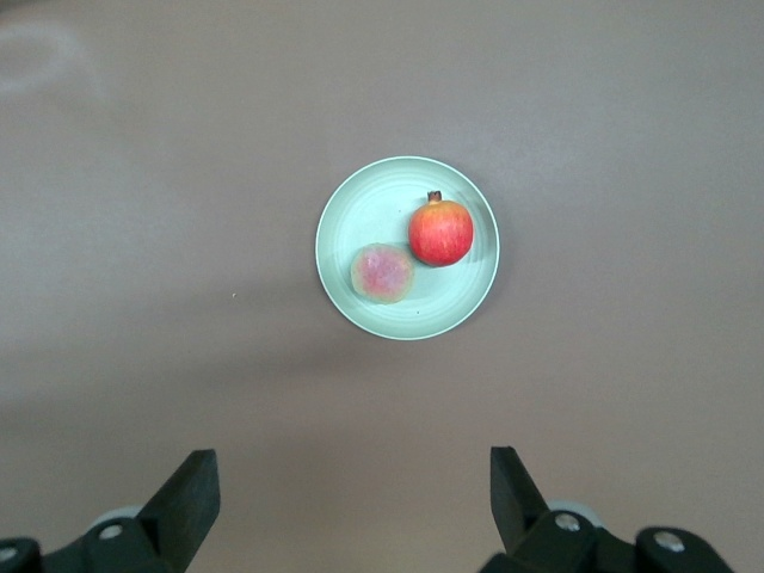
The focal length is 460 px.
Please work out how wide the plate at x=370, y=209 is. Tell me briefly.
22.7 cm or so.
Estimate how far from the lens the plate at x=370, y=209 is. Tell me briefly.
58.0 cm from the camera.
